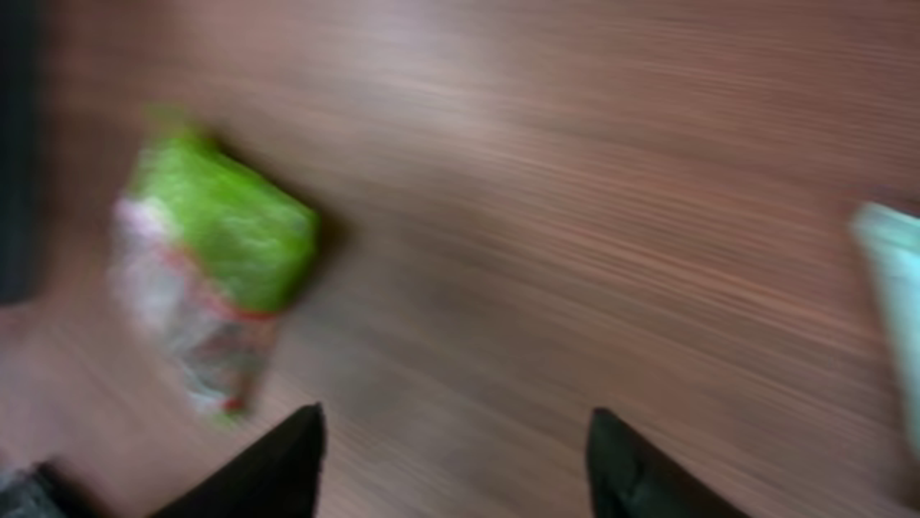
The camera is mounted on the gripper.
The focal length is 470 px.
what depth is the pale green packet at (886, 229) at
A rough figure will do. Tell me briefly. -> 15 centimetres, roughly.
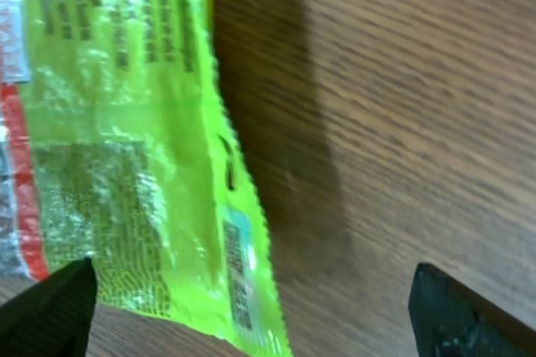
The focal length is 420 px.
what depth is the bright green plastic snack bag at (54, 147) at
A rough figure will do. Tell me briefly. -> 13 centimetres, roughly.
